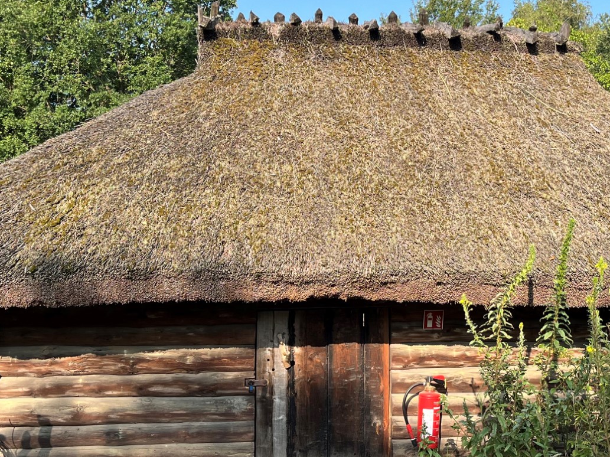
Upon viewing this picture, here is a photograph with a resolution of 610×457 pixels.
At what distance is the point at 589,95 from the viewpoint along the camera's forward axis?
848 cm

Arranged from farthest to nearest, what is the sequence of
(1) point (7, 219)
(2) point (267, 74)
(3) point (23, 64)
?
(3) point (23, 64)
(2) point (267, 74)
(1) point (7, 219)

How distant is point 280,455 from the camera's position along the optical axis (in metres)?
6.40

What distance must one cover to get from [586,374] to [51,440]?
14.1 feet

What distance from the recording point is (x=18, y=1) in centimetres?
2086

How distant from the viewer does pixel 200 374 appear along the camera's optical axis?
6426 millimetres

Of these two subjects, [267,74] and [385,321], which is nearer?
[385,321]

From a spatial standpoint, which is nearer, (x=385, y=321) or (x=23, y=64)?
(x=385, y=321)

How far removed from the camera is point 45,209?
242 inches

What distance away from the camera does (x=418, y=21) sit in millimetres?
9298

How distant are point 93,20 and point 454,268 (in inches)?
686

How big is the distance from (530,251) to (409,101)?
9.59 ft

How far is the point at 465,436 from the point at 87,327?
327 centimetres

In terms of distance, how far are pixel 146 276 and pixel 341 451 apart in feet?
7.68

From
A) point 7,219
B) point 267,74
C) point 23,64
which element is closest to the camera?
point 7,219

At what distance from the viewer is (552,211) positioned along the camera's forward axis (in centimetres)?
638

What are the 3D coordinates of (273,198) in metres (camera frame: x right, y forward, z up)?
(-0.25, 6.27, 0.25)

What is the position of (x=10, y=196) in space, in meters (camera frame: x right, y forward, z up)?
(-2.39, 6.27, 0.26)

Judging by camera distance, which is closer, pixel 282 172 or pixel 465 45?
pixel 282 172

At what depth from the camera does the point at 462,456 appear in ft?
21.0

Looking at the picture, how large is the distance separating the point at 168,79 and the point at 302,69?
41.3 feet

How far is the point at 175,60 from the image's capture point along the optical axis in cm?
2104

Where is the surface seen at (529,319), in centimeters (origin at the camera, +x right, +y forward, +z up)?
(203, 645, -82)
